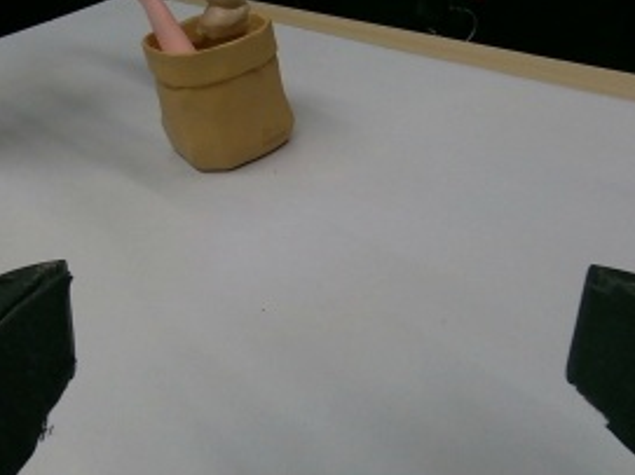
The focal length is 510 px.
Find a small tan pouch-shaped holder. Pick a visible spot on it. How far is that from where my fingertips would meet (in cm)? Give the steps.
Where the fingertips would meet: pixel (308, 268), depth ≈ 11.2 cm
Small tan pouch-shaped holder: pixel (219, 85), depth ≈ 28.5 cm
Ahead = object depth - fingertip depth = 28.5 - 11.2 = 17.3 cm
Right of the fingertips ≈ -3.6 cm
Down from the fingertips ≈ -9.2 cm
Distance = √(ahead² + right² + down²) = √(17.3² + (-3.6)² + (-9.2)²) = 19.9 cm
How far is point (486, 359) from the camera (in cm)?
19.9
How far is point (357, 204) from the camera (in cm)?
28.1
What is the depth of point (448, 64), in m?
0.403
